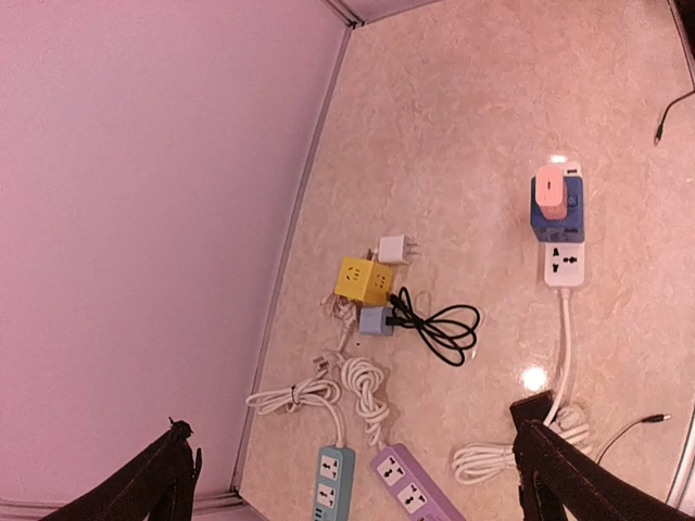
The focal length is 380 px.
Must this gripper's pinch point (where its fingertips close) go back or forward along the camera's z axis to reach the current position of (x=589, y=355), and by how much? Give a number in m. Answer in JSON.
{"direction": "forward", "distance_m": 0.283}

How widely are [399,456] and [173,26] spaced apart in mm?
791

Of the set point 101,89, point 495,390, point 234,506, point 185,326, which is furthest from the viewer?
point 234,506

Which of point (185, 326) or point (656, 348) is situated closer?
point (656, 348)

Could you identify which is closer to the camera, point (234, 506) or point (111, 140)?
point (111, 140)

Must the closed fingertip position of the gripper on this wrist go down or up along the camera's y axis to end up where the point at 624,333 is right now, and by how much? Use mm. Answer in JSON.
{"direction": "down", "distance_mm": 32}

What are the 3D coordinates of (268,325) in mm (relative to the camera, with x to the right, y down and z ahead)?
(-160, 128, 753)

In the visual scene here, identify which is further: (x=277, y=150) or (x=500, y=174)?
(x=277, y=150)

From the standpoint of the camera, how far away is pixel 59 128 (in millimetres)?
441

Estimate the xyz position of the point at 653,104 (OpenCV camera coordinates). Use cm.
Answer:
(41.0, -21.1, 37.2)

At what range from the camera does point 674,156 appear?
1.137ft

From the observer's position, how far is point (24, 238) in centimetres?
41.9

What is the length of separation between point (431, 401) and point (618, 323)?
0.265 meters

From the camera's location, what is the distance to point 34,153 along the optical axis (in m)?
0.417

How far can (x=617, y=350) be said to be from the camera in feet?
1.170

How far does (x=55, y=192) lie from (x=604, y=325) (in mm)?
760

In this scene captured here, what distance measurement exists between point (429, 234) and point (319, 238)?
0.754ft

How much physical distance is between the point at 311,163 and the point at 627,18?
0.668 meters

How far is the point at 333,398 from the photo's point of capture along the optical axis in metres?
0.592

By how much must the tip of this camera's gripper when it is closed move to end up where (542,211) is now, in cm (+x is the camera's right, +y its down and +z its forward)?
(19.2, -10.1, 25.3)

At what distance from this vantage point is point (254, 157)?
28.39 inches

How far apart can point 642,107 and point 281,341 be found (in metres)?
0.713

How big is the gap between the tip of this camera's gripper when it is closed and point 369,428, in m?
0.457

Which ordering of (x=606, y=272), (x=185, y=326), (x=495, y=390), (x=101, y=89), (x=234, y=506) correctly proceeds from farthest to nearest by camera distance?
(x=234, y=506), (x=185, y=326), (x=101, y=89), (x=495, y=390), (x=606, y=272)

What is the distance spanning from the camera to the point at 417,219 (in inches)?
22.95

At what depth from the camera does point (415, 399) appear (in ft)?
1.668

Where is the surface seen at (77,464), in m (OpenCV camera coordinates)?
(-0.461, 0.345, 0.474)
